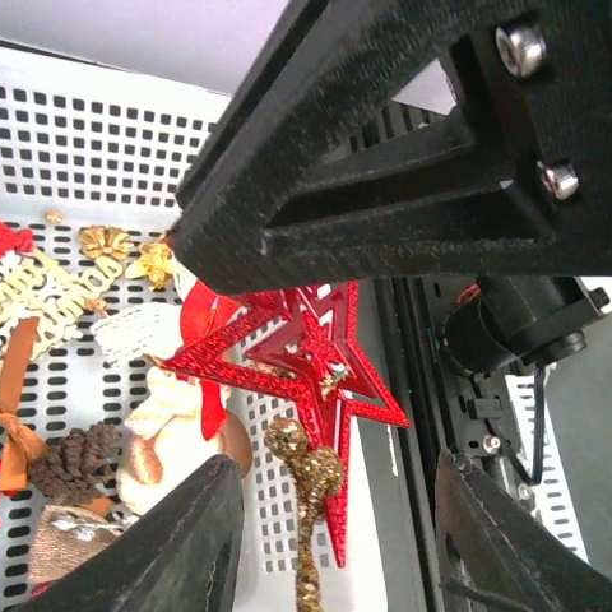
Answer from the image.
### Tell me the distance from the camera to the pine cone at pixel column 70, row 472. Roughly is fine.
Around 10 inches.

### i wonder if the pine cone at pixel column 70, row 472 is wider than 2 inches
nope

